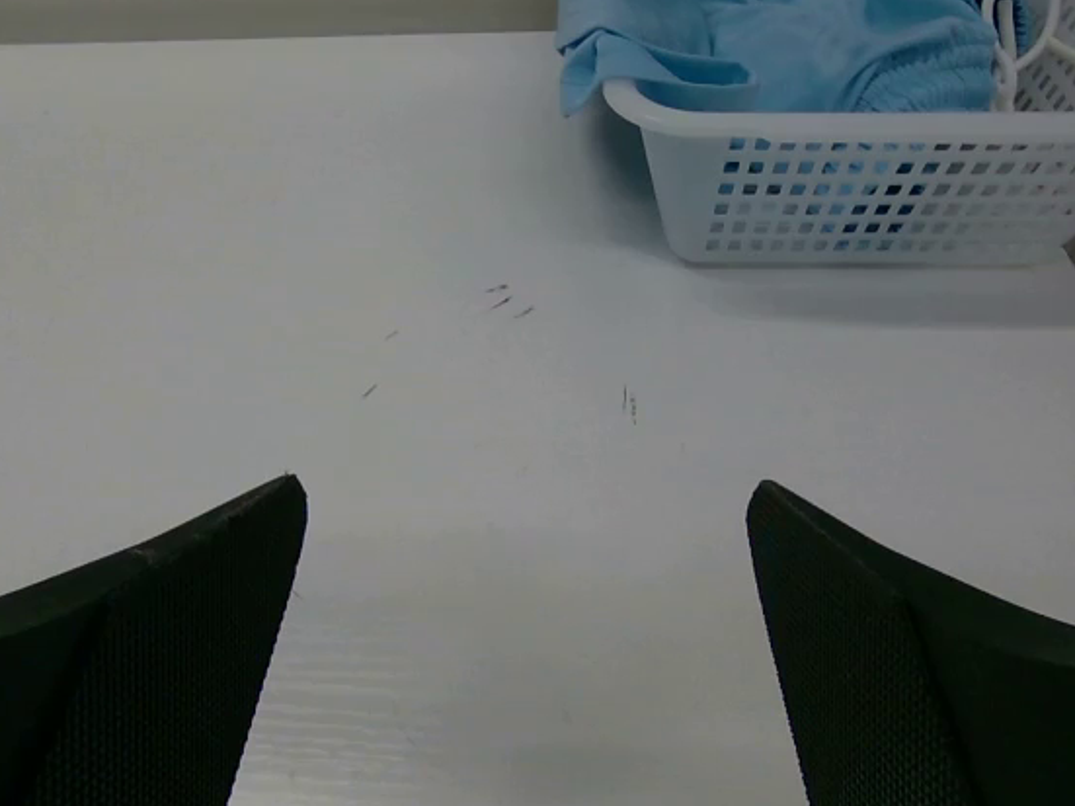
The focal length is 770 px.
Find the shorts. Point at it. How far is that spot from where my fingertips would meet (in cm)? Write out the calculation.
Where the fingertips would meet: pixel (523, 497), depth ≈ 14.9 cm
Shorts: pixel (793, 24), depth ≈ 44.8 cm
Ahead = object depth - fingertip depth = 44.8 - 14.9 = 29.9 cm
Right of the fingertips ≈ 14.7 cm
Down from the fingertips ≈ -24.0 cm
Total distance = √(ahead² + right² + down²) = √(29.9² + 14.7² + (-24.0)²) = 41.1 cm
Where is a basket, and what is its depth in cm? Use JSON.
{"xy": [886, 178], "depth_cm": 32.9}
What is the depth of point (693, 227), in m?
0.366
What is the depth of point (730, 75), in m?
0.344
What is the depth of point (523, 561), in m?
0.290
